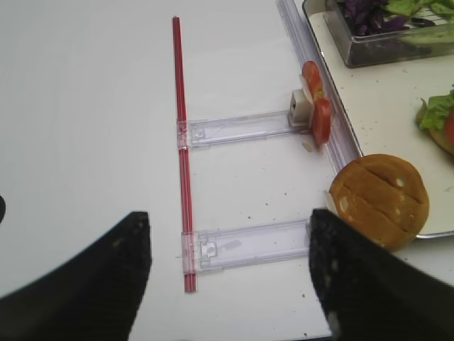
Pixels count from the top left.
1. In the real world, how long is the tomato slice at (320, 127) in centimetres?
~4.7 centimetres
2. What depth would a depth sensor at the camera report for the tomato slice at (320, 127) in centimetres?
~34.9 centimetres
